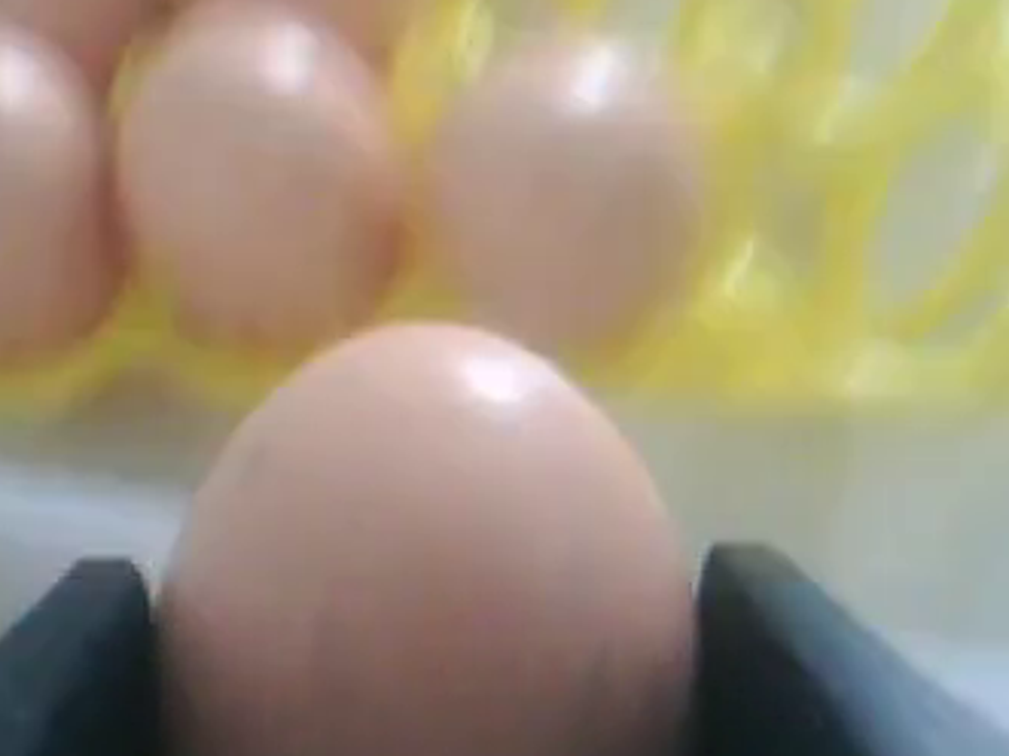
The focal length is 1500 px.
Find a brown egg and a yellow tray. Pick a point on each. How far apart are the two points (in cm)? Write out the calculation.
Brown egg: at (428, 602), depth ~ 10.5 cm
Yellow tray: at (906, 28), depth ~ 31.1 cm
Gap in the image plane ~ 12.8 cm
Depth gap = 31.1 - 10.5 = 20.6 cm
Total distance = sqrt(gap in the image plane**2 + depth gap**2) = sqrt(12.8**2 + 20.6**2) = 24.3 cm
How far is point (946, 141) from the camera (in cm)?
30.5
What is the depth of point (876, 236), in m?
0.288
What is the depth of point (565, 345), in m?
0.222
